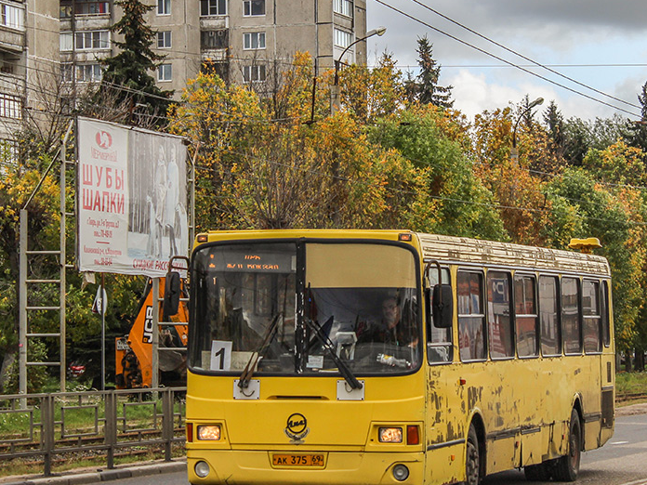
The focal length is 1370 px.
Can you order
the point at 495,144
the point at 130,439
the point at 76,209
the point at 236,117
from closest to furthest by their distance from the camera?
1. the point at 130,439
2. the point at 76,209
3. the point at 236,117
4. the point at 495,144

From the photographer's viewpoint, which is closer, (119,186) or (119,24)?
(119,186)

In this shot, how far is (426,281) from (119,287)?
23.7 metres

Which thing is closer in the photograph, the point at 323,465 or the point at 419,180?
the point at 323,465

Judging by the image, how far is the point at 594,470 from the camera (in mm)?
19220

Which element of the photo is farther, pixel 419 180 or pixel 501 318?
pixel 419 180

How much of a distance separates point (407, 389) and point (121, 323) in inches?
1299

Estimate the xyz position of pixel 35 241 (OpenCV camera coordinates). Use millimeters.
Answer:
(-8063, -39, 38454)

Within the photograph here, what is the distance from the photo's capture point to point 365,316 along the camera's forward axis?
42.5 ft

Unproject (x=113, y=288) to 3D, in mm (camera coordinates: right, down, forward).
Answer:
(-5479, 1202, 35891)

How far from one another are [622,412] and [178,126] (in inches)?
655

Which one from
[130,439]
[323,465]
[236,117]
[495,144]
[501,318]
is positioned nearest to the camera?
[323,465]

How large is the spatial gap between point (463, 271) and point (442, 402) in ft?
5.46

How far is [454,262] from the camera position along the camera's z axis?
14.0 meters

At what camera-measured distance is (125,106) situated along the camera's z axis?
52.6 meters

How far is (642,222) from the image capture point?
210 feet

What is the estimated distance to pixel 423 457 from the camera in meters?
12.7

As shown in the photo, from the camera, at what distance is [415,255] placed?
42.9 ft

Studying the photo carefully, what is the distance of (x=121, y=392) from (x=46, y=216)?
16.9 m

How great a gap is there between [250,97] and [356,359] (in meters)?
30.0

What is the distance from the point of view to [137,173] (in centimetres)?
2568

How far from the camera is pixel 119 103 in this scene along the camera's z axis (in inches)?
2225

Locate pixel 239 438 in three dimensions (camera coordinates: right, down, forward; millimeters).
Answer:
(-795, 1849, 13003)
